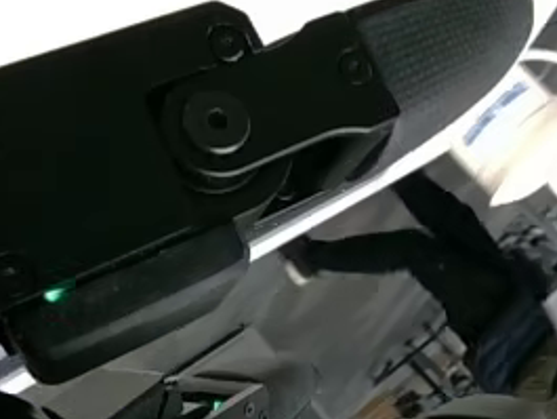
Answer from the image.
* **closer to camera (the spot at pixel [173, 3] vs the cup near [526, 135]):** the spot at pixel [173, 3]
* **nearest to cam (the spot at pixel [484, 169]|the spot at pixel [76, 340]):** the spot at pixel [76, 340]
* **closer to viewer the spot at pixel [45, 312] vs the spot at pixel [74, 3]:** the spot at pixel [45, 312]
